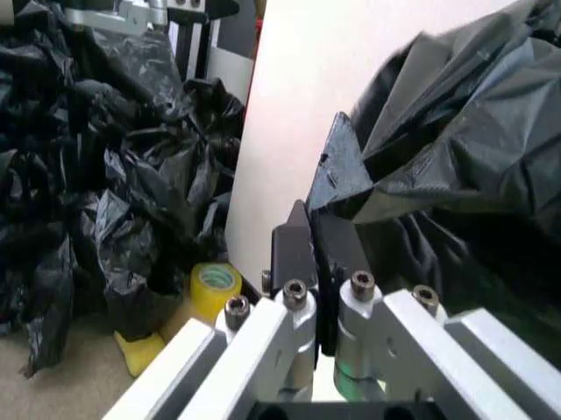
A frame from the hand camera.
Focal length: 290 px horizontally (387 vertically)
* **farthest of the point at column 274, row 160 and the point at column 218, row 152:** The point at column 218, row 152
* **farthest of the point at column 161, row 205 and the point at column 332, row 215:** The point at column 161, row 205
* **farthest of the point at column 98, row 106 and the point at column 231, row 101:** The point at column 231, row 101
* **the point at column 329, row 55 observed depth:** 59.5 cm
